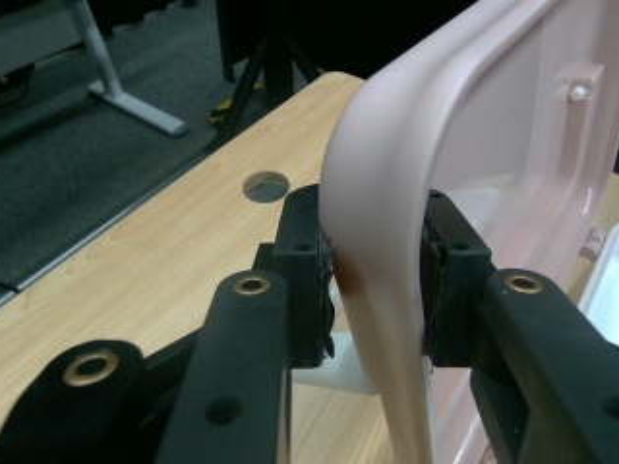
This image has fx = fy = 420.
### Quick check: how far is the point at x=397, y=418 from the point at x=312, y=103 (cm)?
Roughly 49.2 cm.

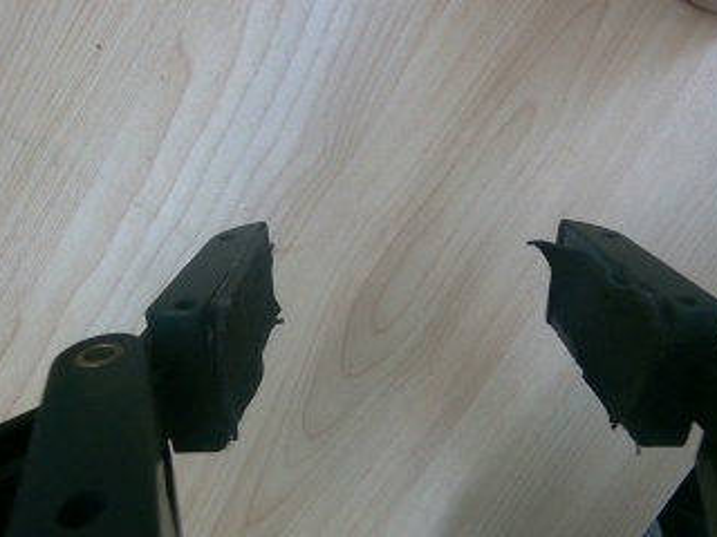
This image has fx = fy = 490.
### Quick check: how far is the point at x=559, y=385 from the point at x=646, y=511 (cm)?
Roughly 6.0 cm.

